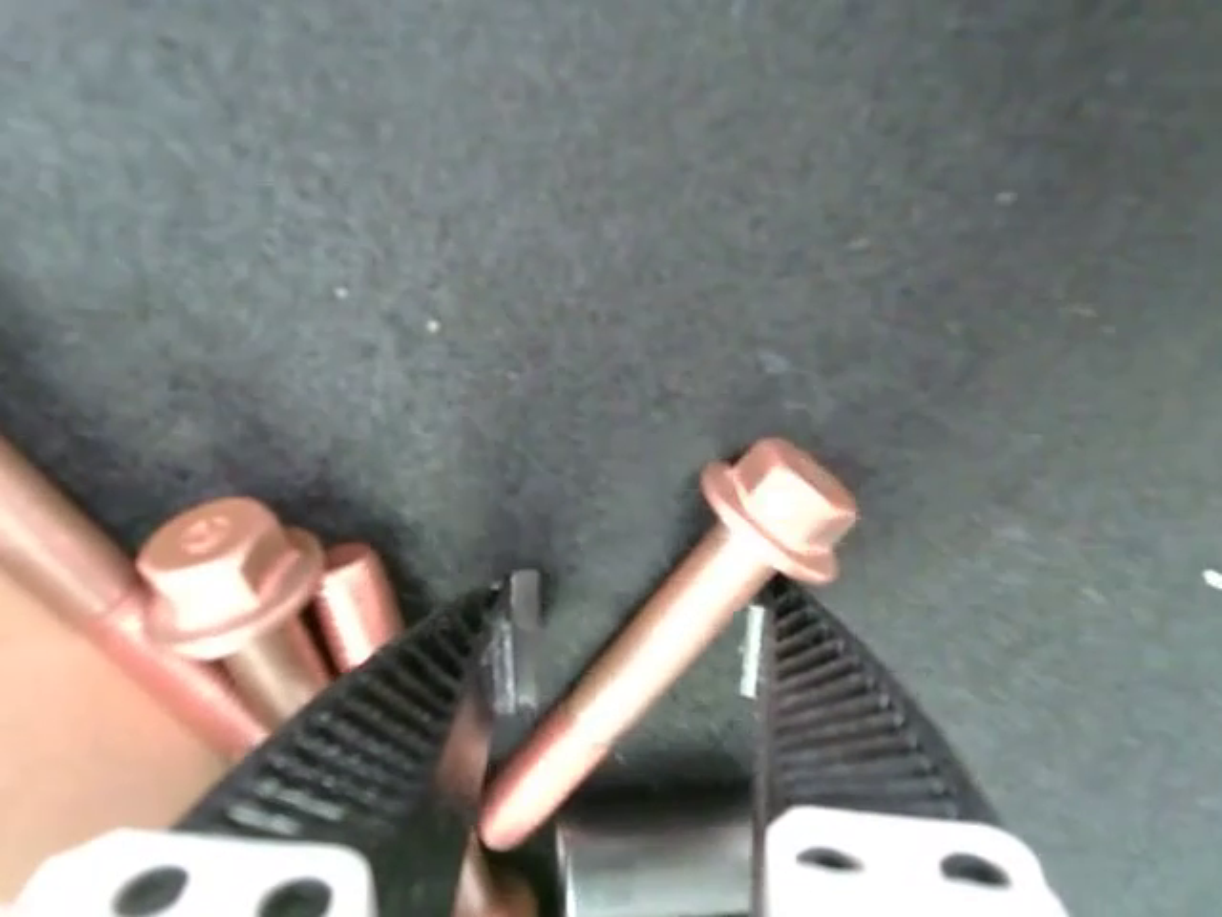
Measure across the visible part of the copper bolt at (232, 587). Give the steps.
Real size ≈ 2.8 cm
Edges: (154, 531), (314, 646)
Size in the image = √((314 - 154)² + (646 - 531)²) = 197 px
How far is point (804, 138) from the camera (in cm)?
10.4
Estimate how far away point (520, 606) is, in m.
0.128
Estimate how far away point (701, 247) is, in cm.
10.9
